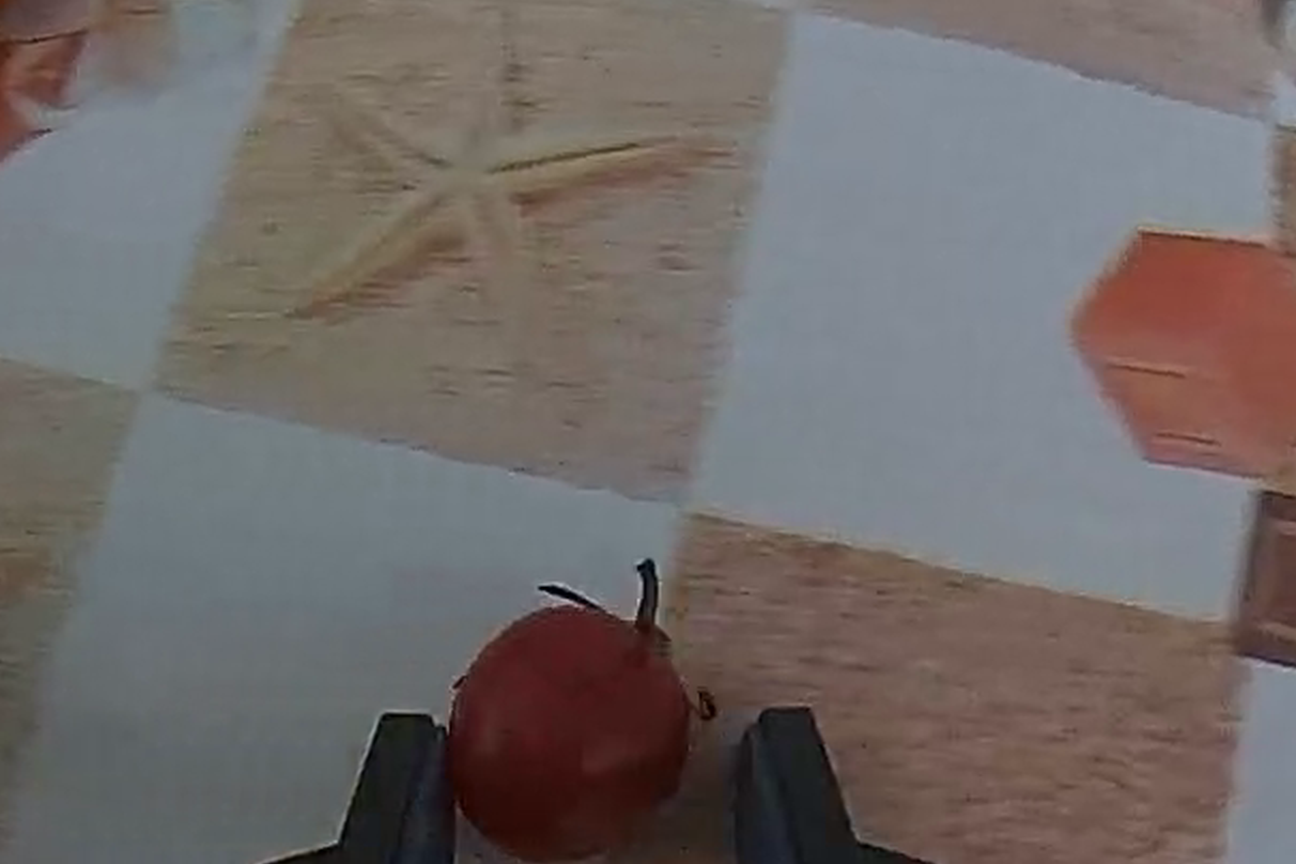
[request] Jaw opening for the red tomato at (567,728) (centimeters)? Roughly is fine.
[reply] Around 2cm.
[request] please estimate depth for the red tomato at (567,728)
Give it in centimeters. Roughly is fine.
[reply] Around 11cm.
